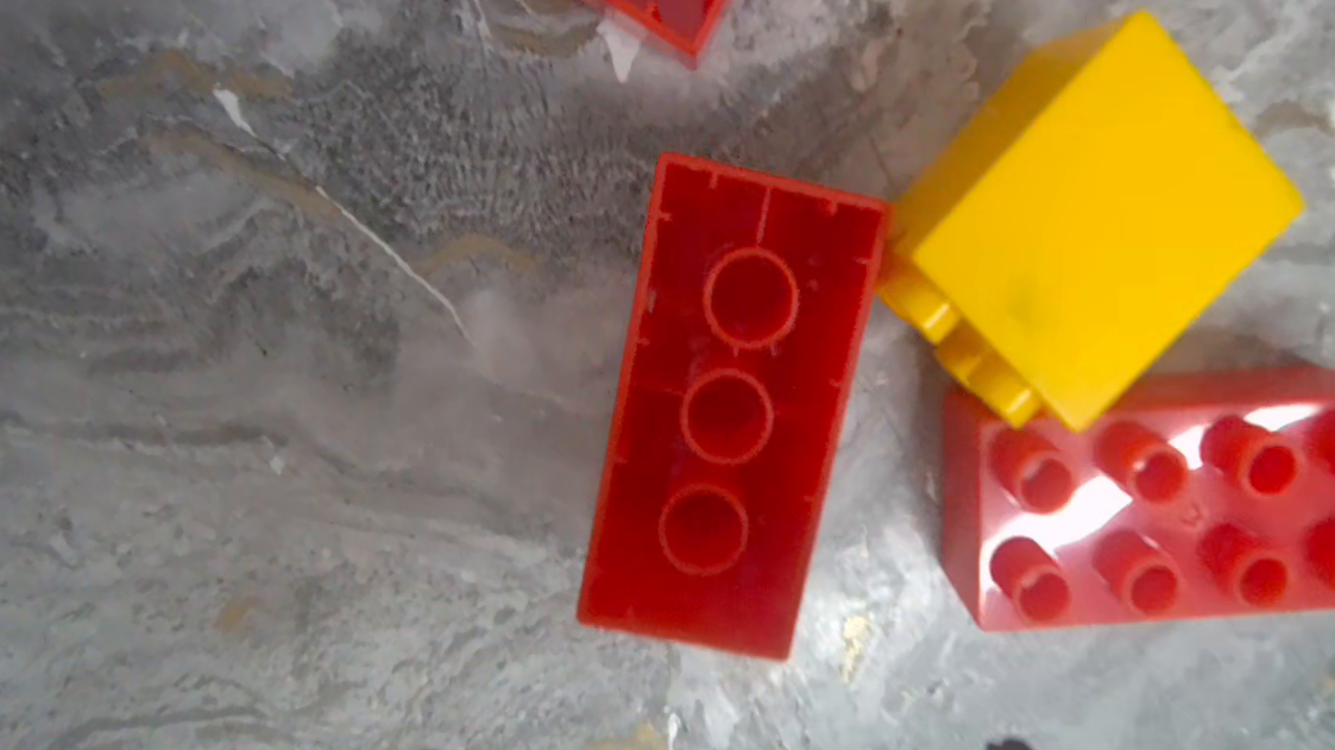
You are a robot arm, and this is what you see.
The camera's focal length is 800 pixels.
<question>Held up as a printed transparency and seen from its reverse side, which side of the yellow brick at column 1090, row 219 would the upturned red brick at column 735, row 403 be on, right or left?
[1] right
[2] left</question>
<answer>1</answer>
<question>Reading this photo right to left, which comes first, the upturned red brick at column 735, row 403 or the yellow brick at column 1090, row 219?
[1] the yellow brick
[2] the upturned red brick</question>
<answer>1</answer>
